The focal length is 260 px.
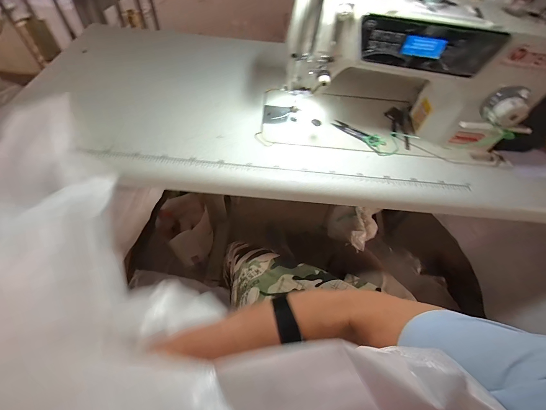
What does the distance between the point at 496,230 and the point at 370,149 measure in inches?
16.28

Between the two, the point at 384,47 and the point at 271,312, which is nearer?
the point at 271,312

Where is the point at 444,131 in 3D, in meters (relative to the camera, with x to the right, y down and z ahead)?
(0.308, -0.131, 0.471)

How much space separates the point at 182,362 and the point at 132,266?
2.595 ft

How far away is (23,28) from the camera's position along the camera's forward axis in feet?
4.835

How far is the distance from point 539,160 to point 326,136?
37.2 centimetres

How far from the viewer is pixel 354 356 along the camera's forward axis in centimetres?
12.5

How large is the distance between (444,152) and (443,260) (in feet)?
2.139

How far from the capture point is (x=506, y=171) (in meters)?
0.463

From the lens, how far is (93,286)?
0.323 meters

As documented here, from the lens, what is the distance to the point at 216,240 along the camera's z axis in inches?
39.84

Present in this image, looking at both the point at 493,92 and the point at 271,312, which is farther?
the point at 493,92

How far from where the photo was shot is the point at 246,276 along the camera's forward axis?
53.1 cm

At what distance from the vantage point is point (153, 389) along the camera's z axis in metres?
0.165

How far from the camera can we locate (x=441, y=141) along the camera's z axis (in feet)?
1.584

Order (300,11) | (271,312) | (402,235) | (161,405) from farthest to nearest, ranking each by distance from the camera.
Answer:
(402,235) > (300,11) > (271,312) > (161,405)

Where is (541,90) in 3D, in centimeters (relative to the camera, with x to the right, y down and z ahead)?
(37.3, -15.9, 36.5)

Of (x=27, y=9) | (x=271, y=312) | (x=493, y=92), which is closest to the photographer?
(x=271, y=312)

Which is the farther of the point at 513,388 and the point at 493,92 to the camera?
the point at 493,92

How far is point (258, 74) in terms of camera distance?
0.615m

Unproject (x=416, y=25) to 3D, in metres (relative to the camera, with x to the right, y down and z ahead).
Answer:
(0.193, -0.240, 0.352)

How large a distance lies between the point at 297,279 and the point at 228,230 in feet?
1.716

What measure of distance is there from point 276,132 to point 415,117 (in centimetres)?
27.9
